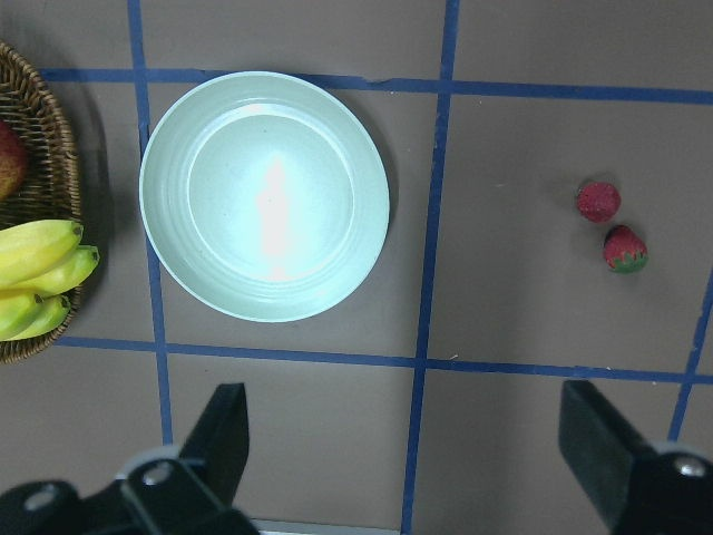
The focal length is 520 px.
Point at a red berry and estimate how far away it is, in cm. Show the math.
Pixel: (597, 200)
Edge pixels: (598, 182), (598, 222)
Size in the image = 222 - 182 = 40 px
Actual size: about 3.1 cm
Depth = focal length * actual size / size in the image = 520 * 3.1 / 40 = 40.3 cm
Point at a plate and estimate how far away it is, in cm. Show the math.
Pixel: (263, 190)
Edge pixels: (139, 196), (388, 196)
Size in the image = 388 - 139 = 249 px
Actual size: about 19.7 cm
Depth = focal length * actual size / size in the image = 520 * 19.7 / 249 = 41.1 cm
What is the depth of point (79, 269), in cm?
39.0
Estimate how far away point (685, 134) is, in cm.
40.4
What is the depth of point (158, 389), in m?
0.497
